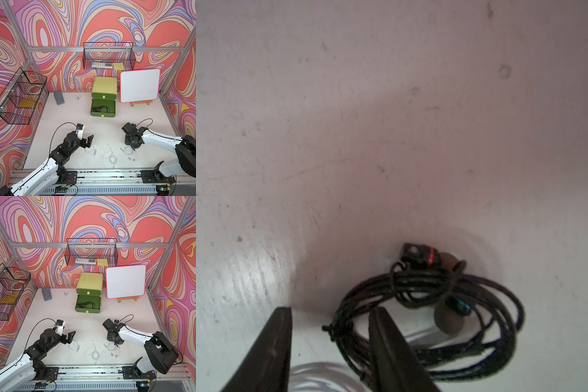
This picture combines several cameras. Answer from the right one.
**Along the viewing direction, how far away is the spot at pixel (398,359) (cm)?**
6.8 centimeters.

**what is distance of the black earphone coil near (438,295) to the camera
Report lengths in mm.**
98 millimeters.

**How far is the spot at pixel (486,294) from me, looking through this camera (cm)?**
10.5 centimeters.

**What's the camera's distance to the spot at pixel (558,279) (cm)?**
12.8 centimeters.

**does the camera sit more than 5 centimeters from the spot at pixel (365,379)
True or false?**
True.

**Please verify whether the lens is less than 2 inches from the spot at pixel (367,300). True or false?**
False.

